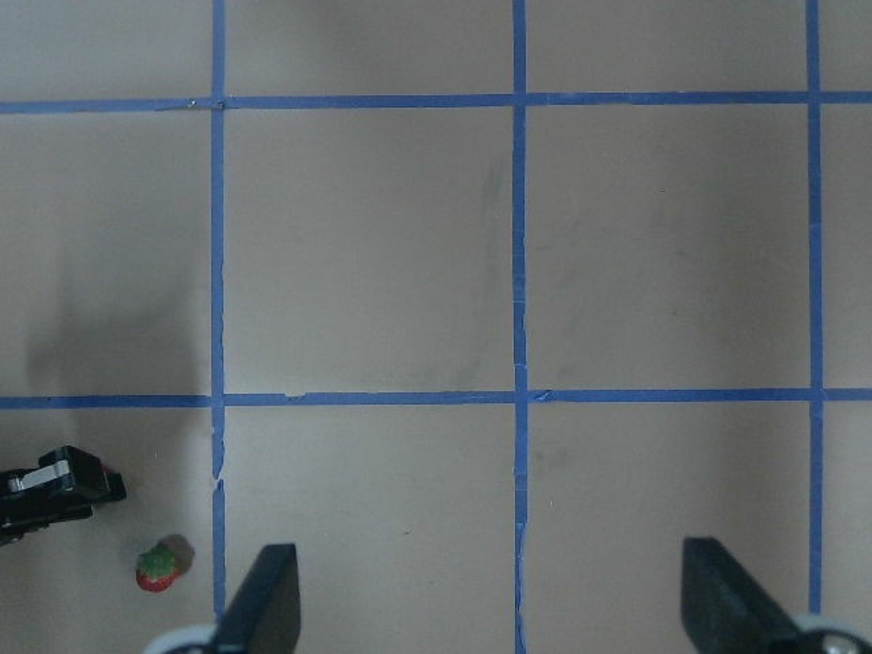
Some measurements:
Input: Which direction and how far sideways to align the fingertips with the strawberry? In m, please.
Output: Roughly 0.231 metres left for the strawberry.
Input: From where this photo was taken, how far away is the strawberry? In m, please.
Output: Approximately 0.482 metres.
